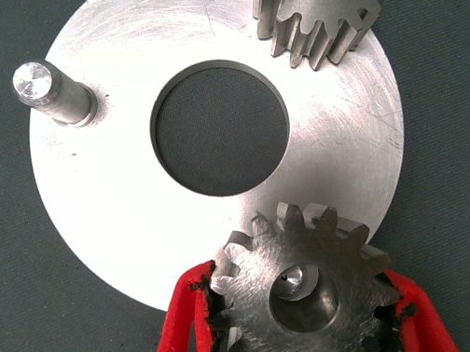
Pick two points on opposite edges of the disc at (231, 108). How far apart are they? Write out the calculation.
Actual size ≈ 13.1 cm
Edges: (36, 180), (383, 53)
Size in the image = √((383 − 36)² + (180 − 53)²) = 370 px
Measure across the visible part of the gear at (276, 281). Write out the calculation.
Actual size ≈ 3.5 cm
Edges: (225, 251), (365, 336)
Size in the image = √((365 − 225)² + (336 − 251)²) = 164 px
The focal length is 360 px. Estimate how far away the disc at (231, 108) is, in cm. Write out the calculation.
Depth = focal length × actual size ÷ size in the image = 360 × 13.1 ÷ 370 = 12.7 cm
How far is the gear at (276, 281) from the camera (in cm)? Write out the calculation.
Depth = focal length × actual size ÷ size in the image = 360 × 3.5 ÷ 164 = 7.7 cm
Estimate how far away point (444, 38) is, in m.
0.144
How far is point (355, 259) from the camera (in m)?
0.077
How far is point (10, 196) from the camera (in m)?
0.130
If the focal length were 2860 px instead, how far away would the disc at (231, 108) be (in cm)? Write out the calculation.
Depth = focal length × actual size ÷ size in the image = 2860 × 13.1 ÷ 370 = 101.3 cm
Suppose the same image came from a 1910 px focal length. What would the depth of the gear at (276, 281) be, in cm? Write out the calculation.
Depth = focal length × actual size ÷ size in the image = 1910 × 3.5 ÷ 164 = 40.8 cm
